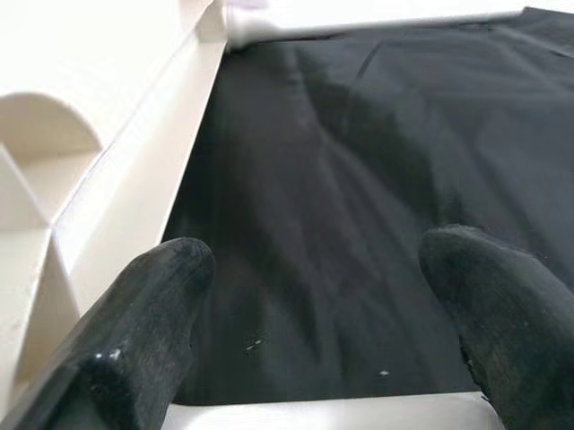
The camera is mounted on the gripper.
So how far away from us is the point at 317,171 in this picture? 0.210 m
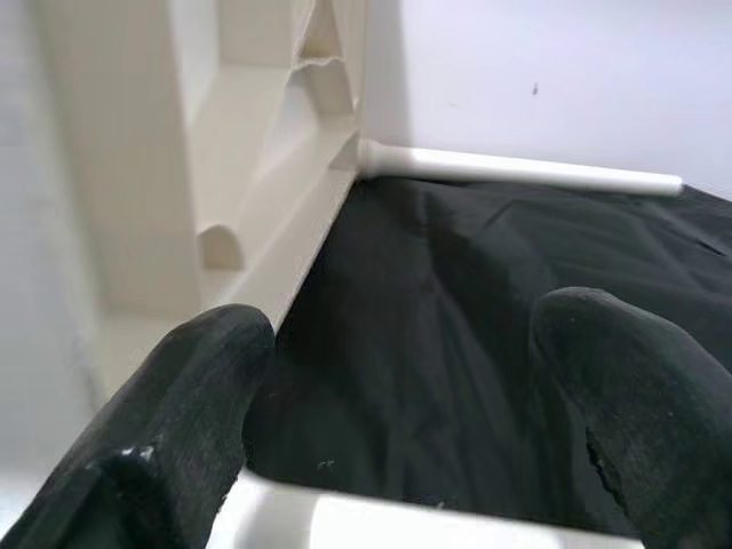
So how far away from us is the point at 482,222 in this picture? 0.457 m
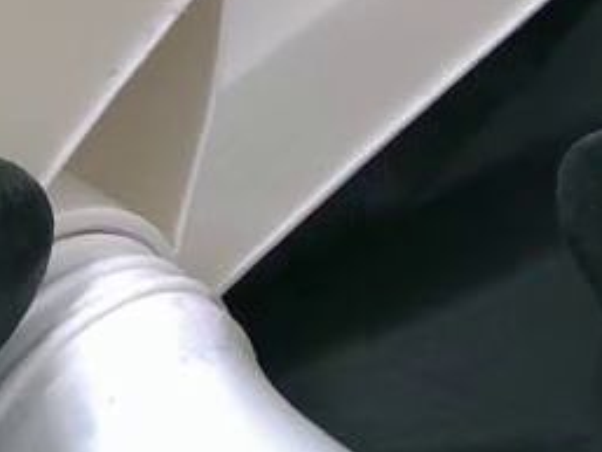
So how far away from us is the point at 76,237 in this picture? 0.110 m
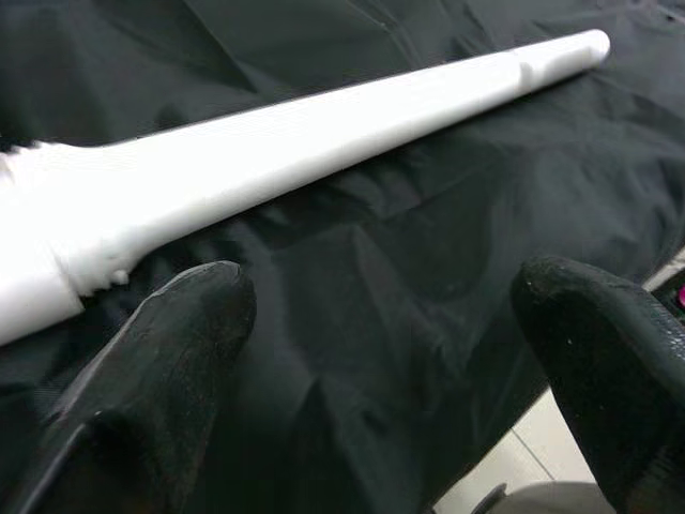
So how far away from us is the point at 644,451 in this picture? 0.061 m
